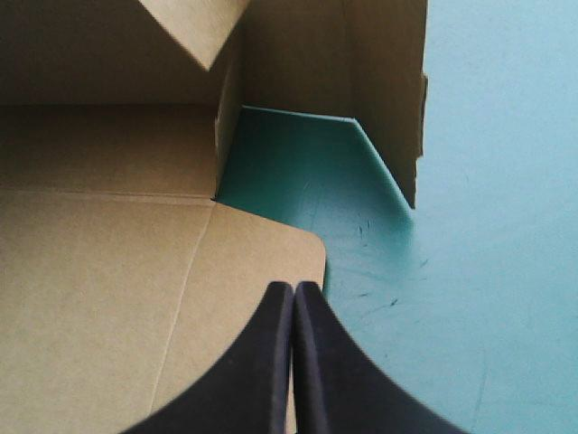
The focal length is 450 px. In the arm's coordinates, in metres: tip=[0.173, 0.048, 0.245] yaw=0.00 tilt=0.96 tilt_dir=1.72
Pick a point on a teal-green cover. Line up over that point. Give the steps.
Teal-green cover: at (488, 181)
Spot straight below the gripper: (345, 406)
Gap right in the image ≈ 0.107 m
Gap up in the image ≈ 0.144 m
Image right, in the arm's axes = (cos(yaw), sin(yaw)) = (cos(0.00), sin(0.00)) = (1.000, 0.000)
Image up, in the arm's axes = (-sin(yaw), cos(yaw)) = (0.000, 1.000)
Move = gap right * image right + gap up * image up = 0.107 * (1.000, 0.000) + 0.144 * (0.000, 1.000) = (0.107, 0.144) m
Goal = tip + move = (0.173, 0.048) + (0.107, 0.144) = (0.280, 0.192) m
Distance to move = sqrt(0.107^2 + 0.144^2) = 0.179 m
Lined up before the move (within 0.02 m)? 0.179 >= 0.02, so no
